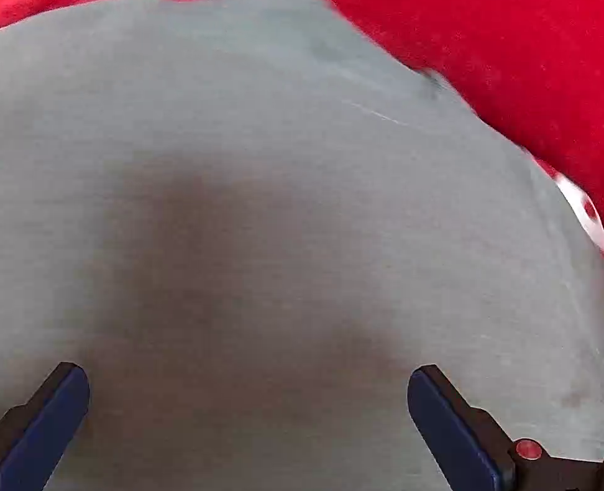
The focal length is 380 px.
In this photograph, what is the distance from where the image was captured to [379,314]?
0.482ft

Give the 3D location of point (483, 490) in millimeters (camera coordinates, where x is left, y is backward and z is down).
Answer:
(-47, -71, 58)

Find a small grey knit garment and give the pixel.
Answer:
(217, 216)

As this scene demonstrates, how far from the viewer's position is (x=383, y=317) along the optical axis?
14.7cm

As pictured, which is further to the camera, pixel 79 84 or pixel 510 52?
pixel 510 52

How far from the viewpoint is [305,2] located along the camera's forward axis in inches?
8.69

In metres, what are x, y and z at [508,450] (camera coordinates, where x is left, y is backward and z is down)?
(-0.054, -0.075, 0.050)

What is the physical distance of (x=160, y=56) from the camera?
15.9 centimetres

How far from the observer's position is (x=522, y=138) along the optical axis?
0.952ft

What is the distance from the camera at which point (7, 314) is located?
9.6cm

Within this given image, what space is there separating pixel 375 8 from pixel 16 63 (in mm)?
231

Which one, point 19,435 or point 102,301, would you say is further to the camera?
point 102,301

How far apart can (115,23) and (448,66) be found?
234 millimetres

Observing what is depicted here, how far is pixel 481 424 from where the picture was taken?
86 mm

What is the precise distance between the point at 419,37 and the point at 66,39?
23.4cm

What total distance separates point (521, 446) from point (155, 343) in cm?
11.4

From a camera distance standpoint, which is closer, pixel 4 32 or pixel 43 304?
pixel 43 304

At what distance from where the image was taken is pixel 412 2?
22.0 cm
